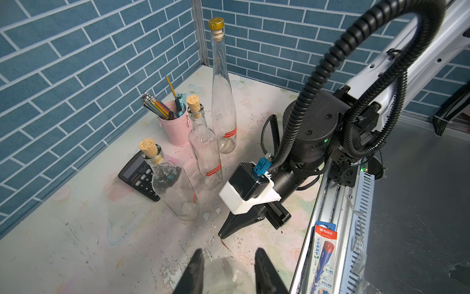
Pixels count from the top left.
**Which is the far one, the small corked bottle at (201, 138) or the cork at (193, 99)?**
Farther: the small corked bottle

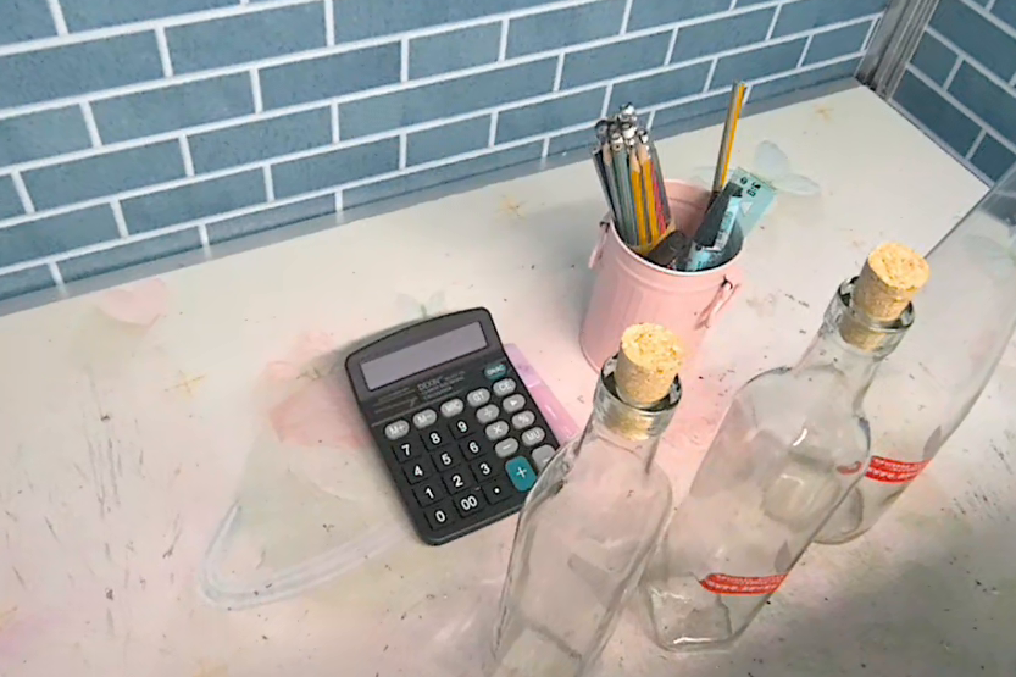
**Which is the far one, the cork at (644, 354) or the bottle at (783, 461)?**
Farther: the bottle

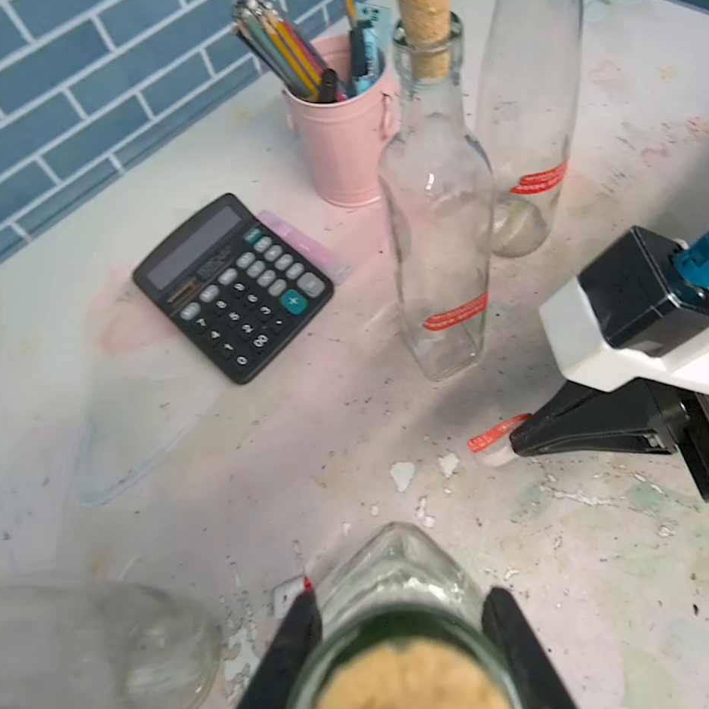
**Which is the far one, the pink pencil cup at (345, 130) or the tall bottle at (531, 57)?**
Farther: the pink pencil cup

